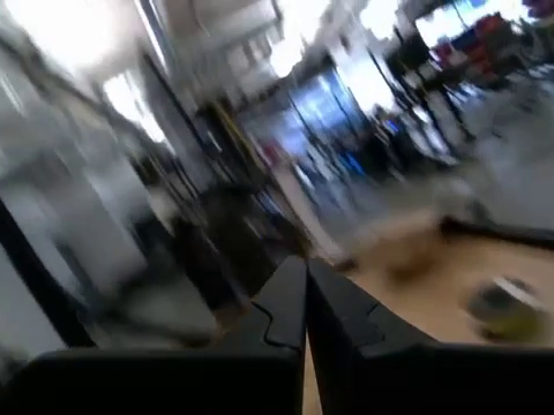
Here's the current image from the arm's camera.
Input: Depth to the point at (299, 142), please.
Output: 198.7 inches
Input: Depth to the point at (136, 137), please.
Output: 180.7 inches
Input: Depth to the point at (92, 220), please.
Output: 179.9 inches
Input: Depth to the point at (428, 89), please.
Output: 174.5 inches
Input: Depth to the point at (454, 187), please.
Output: 137.1 inches
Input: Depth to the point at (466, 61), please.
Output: 168.3 inches
